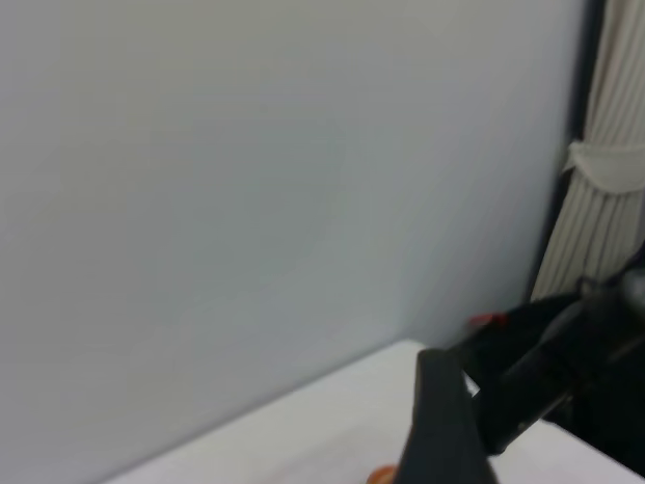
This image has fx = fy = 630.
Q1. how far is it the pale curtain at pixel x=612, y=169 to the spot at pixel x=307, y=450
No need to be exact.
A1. 37 in.

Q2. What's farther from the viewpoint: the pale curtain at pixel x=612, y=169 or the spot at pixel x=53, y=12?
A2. The pale curtain at pixel x=612, y=169.

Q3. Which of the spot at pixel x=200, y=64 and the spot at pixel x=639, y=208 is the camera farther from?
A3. The spot at pixel x=639, y=208.

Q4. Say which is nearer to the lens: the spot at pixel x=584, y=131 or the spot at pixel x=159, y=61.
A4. The spot at pixel x=159, y=61.

